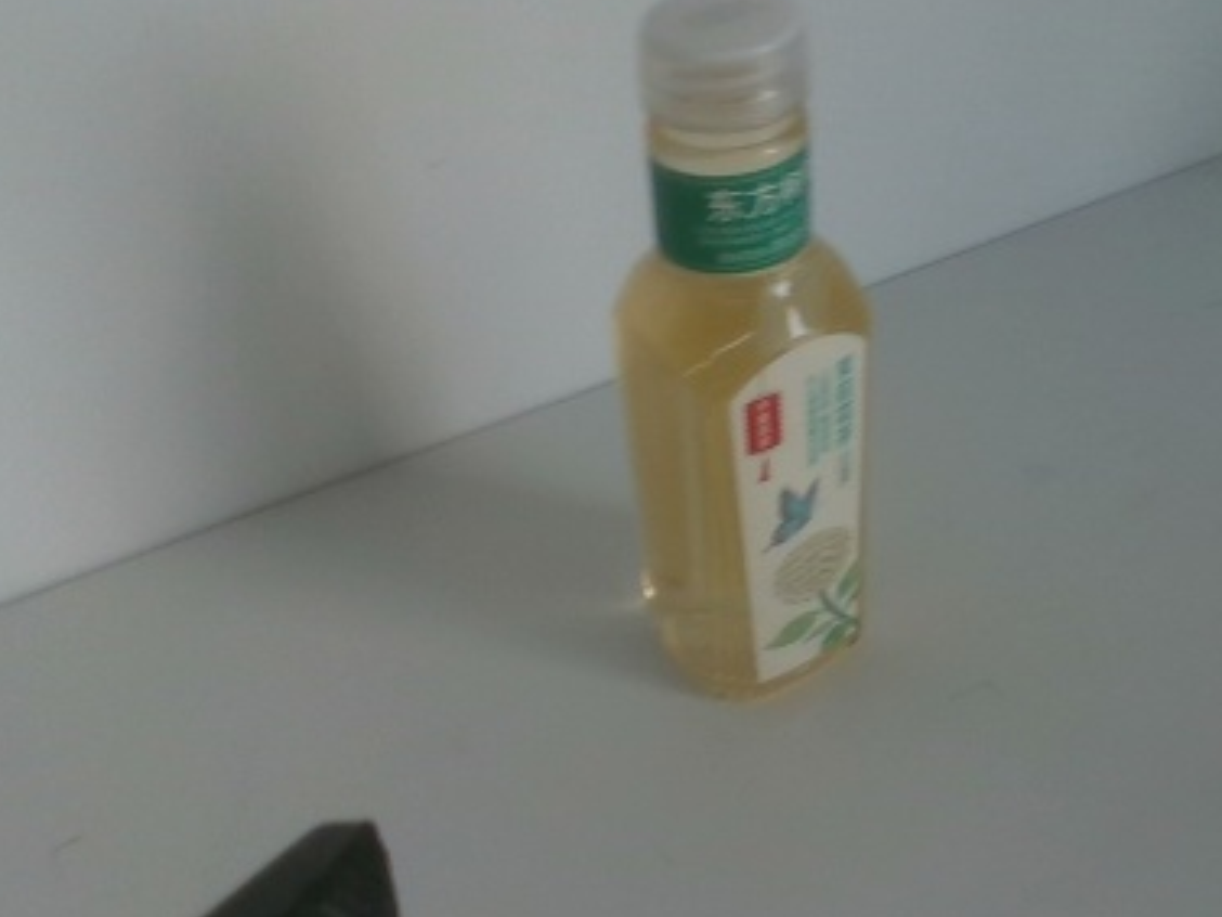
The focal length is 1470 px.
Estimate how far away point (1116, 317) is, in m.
0.618
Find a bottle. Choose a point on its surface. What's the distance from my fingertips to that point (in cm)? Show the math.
Where the fingertips would meet: pixel (857, 916), depth ≈ 11.9 cm
Bottle: pixel (739, 310), depth ≈ 37.1 cm
Ahead = object depth - fingertip depth = 37.1 - 11.9 = 25.2 cm
Right of the fingertips ≈ -2.1 cm
Down from the fingertips ≈ -8.7 cm
Distance = √(ahead² + right² + down²) = √(25.2² + (-2.1)² + (-8.7)²) = 26.7 cm
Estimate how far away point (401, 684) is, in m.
0.479
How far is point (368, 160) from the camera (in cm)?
48.8
